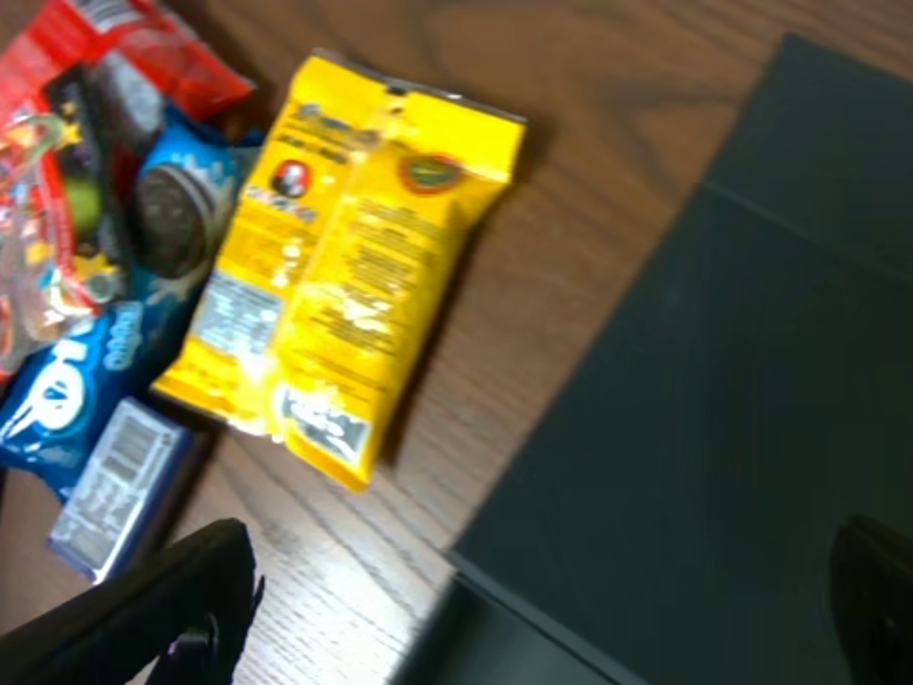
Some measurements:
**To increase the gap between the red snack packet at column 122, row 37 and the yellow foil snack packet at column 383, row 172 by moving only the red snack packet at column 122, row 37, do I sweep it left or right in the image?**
left

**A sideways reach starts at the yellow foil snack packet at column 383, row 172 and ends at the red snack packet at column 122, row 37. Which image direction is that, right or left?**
left

